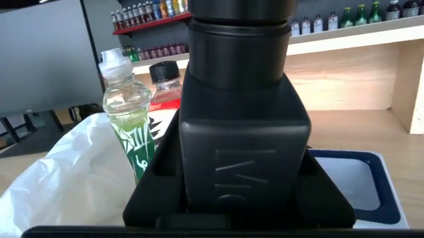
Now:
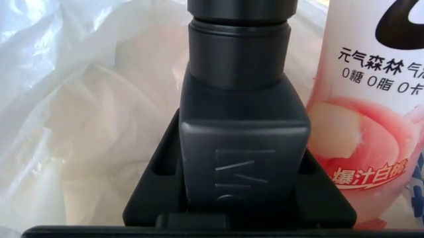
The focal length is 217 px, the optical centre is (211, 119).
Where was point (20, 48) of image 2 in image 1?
[45, 181]
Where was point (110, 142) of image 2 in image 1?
[91, 213]
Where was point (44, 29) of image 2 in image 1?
[53, 171]
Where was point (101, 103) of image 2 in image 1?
[83, 193]
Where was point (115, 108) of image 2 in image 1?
[91, 193]
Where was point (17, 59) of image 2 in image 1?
[44, 186]
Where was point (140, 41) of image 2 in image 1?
[99, 156]
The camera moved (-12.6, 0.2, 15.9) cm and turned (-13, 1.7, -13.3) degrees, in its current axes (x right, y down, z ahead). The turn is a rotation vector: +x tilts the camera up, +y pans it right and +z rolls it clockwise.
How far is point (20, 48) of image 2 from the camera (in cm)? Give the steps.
Same point in image 1: (45, 181)
Lens distortion: small
Corrected for the turn = (45, 181) rotated by (13, -1.7, 13.3) degrees = (34, 91)
Shift in y = 91 - 48 = 43 px
Pixels from centre = 91 - 119 = -28 px
Depth = (focal length · move down - pixels from centre · move ahead) / shift = (217 · 0.2 - (-28) · 15.9) / 43 = (43.4 - (-445.2)) / 43 = 488.6 / 43 = 11.4 cm
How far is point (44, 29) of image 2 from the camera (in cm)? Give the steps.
Same point in image 1: (53, 171)
Lens distortion: small
Corrected for the turn = (53, 171) rotated by (13, -1.7, 13.3) degrees = (42, 83)
Shift in y = 83 - 29 = 54 px
Pixels from centre = 83 - 119 = -36 px
Depth = (focal length · move down - pixels from centre · move ahead) / shift = (217 · 0.2 - (-36) · 15.9) / 54 = (43.4 - (-572.4)) / 54 = 615.8 / 54 = 11.4 cm
